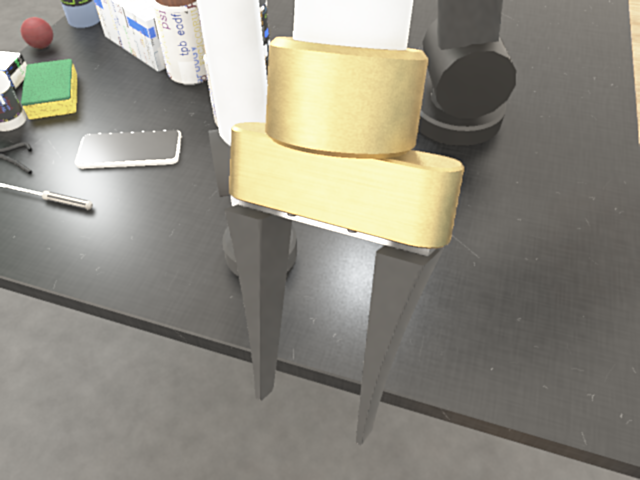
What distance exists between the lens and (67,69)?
0.90 meters

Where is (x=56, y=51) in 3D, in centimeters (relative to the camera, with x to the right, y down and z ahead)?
(-46.4, -33.2, 98.7)

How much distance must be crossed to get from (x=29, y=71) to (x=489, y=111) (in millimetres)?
714

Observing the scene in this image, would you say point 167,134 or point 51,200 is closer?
point 51,200

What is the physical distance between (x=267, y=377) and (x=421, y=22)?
2.948 ft

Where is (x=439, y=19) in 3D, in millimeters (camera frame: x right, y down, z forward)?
(157, -290, 737)

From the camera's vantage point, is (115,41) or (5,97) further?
(115,41)

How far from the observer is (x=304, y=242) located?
2.303 ft

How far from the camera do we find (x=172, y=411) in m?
1.31

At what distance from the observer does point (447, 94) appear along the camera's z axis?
76.4 cm

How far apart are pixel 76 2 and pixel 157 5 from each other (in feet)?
0.91

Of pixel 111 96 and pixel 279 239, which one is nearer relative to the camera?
pixel 279 239

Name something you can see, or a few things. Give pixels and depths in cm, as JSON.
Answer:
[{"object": "phone", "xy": [129, 149], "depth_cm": 80.4}, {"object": "box", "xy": [133, 29], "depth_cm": 92.4}]

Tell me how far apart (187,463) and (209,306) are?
748 millimetres

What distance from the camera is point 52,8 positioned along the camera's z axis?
2.56 meters

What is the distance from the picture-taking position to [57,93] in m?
0.85

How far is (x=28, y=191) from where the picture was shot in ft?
2.46

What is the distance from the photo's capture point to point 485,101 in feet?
2.54
